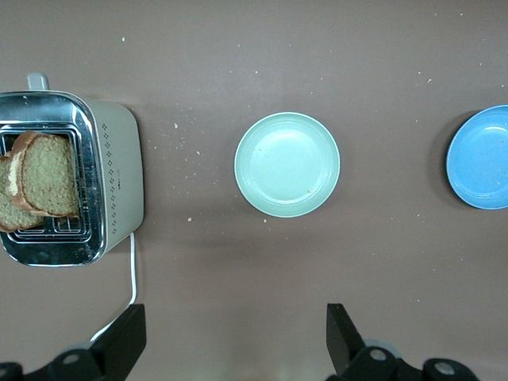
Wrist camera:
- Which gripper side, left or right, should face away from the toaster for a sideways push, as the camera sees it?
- right
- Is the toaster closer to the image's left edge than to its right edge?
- yes
